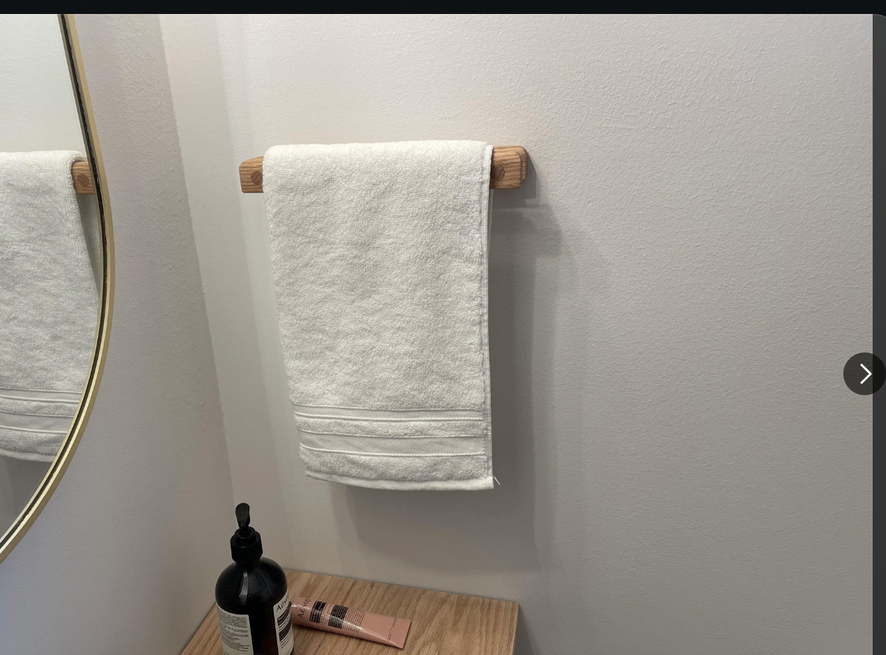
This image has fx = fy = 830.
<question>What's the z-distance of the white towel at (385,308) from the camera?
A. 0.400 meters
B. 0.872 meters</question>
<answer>B</answer>
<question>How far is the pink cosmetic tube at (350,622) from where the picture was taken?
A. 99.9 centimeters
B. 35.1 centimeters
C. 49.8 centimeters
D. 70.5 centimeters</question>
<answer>A</answer>
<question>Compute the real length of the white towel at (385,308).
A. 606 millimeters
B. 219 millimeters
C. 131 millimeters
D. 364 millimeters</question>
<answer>D</answer>
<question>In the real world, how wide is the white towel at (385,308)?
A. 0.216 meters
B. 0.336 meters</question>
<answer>A</answer>
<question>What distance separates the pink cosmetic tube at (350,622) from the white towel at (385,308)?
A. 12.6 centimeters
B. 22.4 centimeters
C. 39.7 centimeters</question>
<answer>C</answer>
